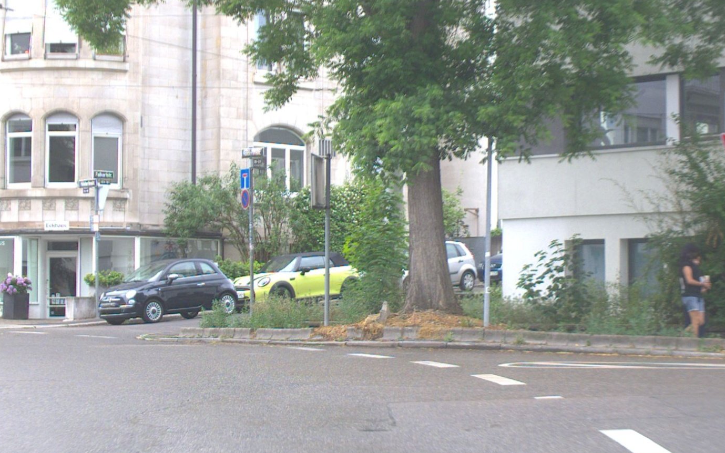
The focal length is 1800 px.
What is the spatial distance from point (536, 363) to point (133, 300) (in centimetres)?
2187

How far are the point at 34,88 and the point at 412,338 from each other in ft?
82.4

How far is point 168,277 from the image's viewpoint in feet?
139

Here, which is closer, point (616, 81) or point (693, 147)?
point (616, 81)

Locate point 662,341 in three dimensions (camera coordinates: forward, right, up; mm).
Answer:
(26034, 4310, -1652)

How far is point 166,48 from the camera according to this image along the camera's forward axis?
51.6 m

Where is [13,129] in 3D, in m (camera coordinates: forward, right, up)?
(50.26, -9.77, 2.72)

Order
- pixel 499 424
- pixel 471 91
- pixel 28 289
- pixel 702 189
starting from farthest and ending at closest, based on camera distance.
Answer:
pixel 28 289 > pixel 702 189 > pixel 471 91 > pixel 499 424

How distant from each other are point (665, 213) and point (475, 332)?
9.16 m

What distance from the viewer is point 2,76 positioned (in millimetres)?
51527

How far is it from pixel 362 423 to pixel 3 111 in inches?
1514

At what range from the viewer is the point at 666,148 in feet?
115

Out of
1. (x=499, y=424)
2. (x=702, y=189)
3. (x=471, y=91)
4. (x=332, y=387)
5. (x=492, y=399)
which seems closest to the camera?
(x=499, y=424)

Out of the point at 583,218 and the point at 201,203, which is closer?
the point at 583,218

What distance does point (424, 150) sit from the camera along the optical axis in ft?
86.8

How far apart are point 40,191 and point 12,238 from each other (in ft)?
5.00

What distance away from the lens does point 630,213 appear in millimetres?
35794

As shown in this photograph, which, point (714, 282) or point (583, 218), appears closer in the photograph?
point (714, 282)

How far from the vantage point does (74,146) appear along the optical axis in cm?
5713

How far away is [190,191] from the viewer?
50.3 metres

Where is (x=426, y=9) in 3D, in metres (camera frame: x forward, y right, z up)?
(27.69, 0.99, 3.30)

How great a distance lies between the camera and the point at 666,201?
115ft

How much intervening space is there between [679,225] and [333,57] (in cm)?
987
